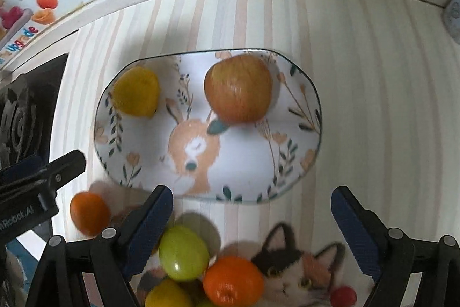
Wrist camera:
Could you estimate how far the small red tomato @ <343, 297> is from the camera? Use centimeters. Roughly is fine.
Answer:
The camera is 17cm from the small red tomato @ <343, 297>.
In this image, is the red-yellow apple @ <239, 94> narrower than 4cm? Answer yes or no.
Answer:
No
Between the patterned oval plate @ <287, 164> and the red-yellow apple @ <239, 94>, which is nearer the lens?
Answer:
The red-yellow apple, I think.
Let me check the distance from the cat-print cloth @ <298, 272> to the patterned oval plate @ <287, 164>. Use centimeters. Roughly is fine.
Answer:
Looks like 13cm.
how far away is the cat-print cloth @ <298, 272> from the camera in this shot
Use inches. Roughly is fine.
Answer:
8in from the camera.
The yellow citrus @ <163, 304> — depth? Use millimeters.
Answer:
164mm from the camera.
